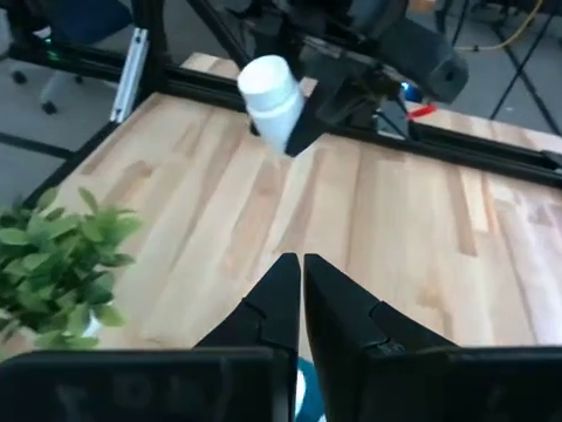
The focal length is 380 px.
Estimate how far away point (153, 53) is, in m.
0.619
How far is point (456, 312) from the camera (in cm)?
42.0
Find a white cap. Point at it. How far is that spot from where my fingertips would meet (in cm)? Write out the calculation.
Where the fingertips would meet: at (310, 273), depth ≈ 10.9 cm
White cap: at (268, 83), depth ≈ 25.1 cm
Ahead = object depth - fingertip depth = 25.1 - 10.9 = 14.2 cm
Right of the fingertips ≈ -1.3 cm
Down from the fingertips ≈ -10.0 cm
Straight-line distance = √(ahead² + right² + down²) = √(14.2² + (-1.3)² + (-10.0)²) = 17.4 cm
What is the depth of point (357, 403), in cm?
6.5
